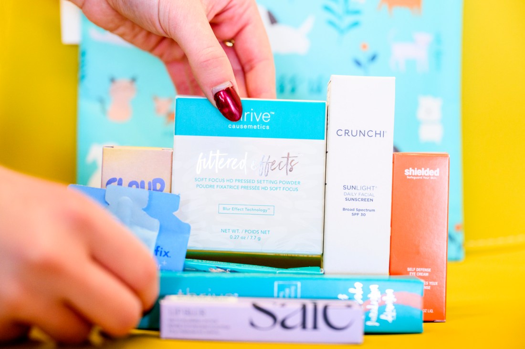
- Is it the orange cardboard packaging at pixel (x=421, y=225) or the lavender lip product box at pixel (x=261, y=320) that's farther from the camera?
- The orange cardboard packaging
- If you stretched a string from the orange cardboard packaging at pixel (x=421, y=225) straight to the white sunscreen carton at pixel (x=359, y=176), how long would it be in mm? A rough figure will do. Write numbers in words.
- Forty-two millimetres
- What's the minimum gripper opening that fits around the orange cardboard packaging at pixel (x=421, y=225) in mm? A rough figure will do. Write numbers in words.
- Twenty-eight millimetres
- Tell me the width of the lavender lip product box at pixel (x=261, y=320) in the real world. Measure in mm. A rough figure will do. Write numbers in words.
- Eighteen millimetres
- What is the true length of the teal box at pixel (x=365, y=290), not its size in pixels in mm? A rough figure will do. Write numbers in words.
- One hundred twenty-two millimetres
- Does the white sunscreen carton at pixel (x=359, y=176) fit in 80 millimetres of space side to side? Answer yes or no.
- Yes
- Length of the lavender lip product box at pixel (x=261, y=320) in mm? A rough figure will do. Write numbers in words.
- Eighty-seven millimetres
